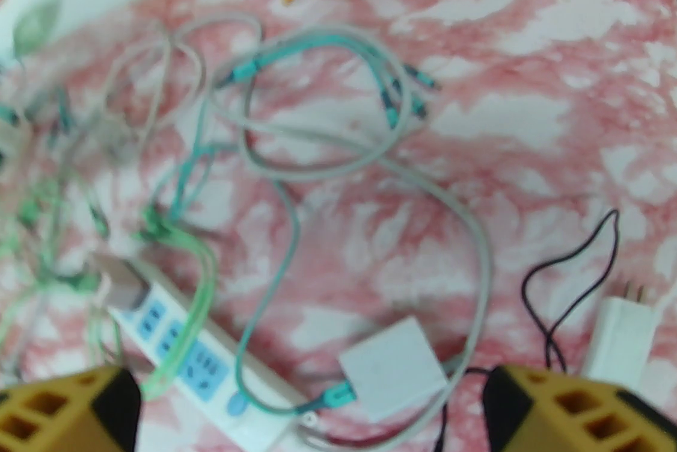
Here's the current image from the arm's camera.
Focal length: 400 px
Is the white plug at x=625, y=328 inside a full-height crop that spans from the image's left edge to the gripper?
Answer: no
Pushing the white plug at x=625, y=328 away from the socket strip at x=155, y=324: right or left, camera view?
Answer: right
To drop the socket strip at x=155, y=324 out of the shot soonest, which way should the camera pan, left or right?
Answer: right
